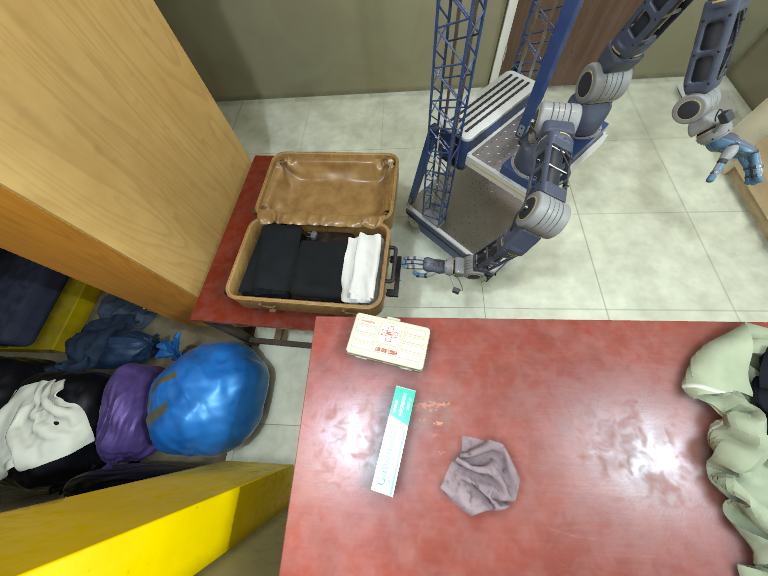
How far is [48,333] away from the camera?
1.543m

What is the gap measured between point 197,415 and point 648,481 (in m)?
1.316

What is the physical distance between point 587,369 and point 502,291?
0.910 meters

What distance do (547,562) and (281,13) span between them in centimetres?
285.2

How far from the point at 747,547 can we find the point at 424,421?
2.004 feet

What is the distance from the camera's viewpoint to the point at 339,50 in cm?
206.9

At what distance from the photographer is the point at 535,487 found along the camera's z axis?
587 millimetres

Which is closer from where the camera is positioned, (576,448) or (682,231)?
(576,448)

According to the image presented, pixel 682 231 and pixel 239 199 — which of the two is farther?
pixel 682 231

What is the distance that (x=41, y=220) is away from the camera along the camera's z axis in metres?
0.734

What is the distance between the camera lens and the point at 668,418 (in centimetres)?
61.9

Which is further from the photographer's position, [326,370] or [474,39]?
[474,39]

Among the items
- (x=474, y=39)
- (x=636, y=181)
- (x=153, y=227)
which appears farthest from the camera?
(x=474, y=39)

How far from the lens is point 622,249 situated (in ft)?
5.240

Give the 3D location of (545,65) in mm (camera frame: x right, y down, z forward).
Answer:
(510, -703, 911)

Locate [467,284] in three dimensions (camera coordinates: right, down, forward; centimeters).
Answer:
(45.8, -1.9, 158.2)

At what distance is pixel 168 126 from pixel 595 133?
1558 mm

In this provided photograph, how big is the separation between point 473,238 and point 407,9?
1600 millimetres

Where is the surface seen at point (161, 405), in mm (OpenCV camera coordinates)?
(-835, 441, 1082)

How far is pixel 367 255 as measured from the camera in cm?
105.9

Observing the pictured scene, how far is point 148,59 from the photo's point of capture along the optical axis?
0.958 m

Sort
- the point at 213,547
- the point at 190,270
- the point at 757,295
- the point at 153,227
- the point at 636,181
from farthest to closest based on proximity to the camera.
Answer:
the point at 636,181, the point at 757,295, the point at 190,270, the point at 153,227, the point at 213,547

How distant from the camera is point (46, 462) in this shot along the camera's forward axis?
1123 millimetres
